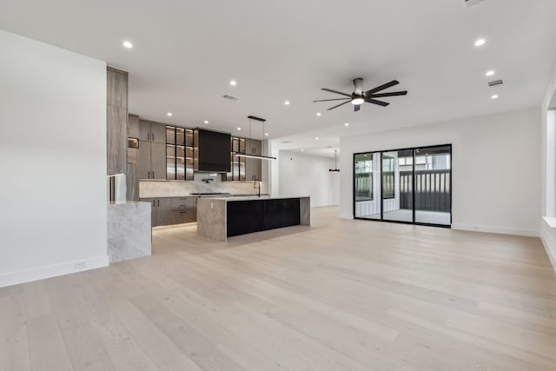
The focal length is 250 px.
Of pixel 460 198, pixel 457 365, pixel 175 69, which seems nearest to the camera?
pixel 457 365

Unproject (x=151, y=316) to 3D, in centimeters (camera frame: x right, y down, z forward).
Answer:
(-113, 118, 229)

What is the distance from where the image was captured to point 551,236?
4.04 metres

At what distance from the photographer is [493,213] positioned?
6398 millimetres

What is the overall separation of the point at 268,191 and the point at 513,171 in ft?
23.2

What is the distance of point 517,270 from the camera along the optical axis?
3.53 metres

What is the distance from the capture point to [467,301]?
2588 millimetres

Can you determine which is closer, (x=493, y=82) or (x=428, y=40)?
(x=428, y=40)

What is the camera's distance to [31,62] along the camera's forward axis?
3.24 meters

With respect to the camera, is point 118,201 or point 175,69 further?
point 118,201

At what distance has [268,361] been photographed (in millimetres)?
1715

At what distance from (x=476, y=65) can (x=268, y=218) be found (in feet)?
16.9

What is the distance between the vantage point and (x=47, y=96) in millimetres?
3334

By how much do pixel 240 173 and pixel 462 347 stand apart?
8053 millimetres

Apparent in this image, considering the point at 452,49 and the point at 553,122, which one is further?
the point at 553,122

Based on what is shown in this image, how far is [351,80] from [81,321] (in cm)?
476

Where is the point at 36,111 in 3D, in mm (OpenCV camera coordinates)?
(-3090, -943, 3256)

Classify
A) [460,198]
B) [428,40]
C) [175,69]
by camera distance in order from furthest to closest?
1. [460,198]
2. [175,69]
3. [428,40]

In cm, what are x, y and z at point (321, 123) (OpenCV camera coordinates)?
(126, -181, 747)

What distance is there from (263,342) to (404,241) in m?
4.51

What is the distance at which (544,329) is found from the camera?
2.09 m

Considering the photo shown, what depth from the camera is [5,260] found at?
9.96 feet

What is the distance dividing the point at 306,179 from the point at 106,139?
10689mm
